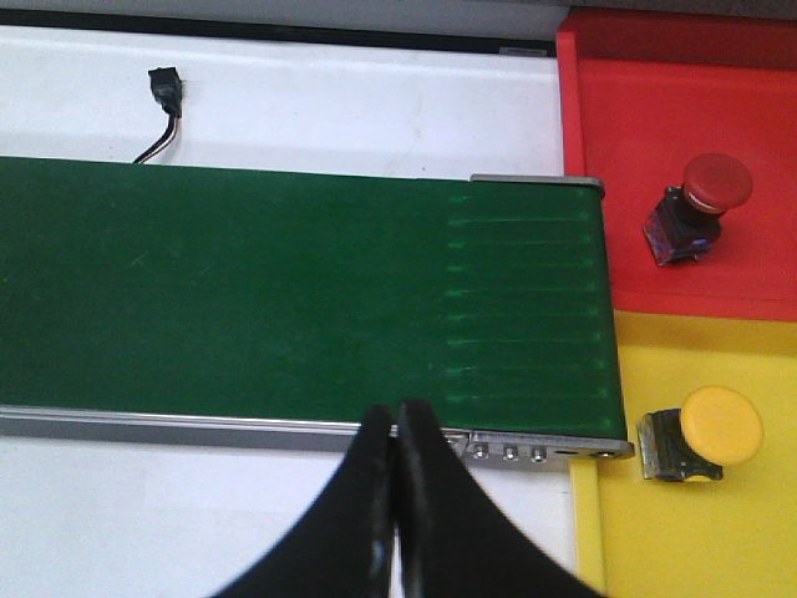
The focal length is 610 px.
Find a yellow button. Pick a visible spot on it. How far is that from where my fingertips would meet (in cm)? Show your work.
Where the fingertips would meet: pixel (409, 453), depth ≈ 11.7 cm
Yellow button: pixel (720, 422), depth ≈ 29.5 cm
Ahead = object depth − fingertip depth = 29.5 − 11.7 = 17.8 cm
Right of the fingertips ≈ 15.2 cm
Down from the fingertips ≈ 3.4 cm
Straight-line distance = √(ahead² + right² + down²) = √(17.8² + 15.2² + 3.4²) = 23.7 cm
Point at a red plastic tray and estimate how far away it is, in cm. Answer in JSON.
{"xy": [663, 90], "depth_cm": 48.6}
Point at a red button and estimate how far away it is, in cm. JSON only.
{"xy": [717, 183], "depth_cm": 35.5}
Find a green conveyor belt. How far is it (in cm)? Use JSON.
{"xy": [167, 289], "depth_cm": 33.1}
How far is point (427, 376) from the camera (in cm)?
31.2
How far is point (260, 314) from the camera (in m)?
0.326
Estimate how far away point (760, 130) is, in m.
0.470
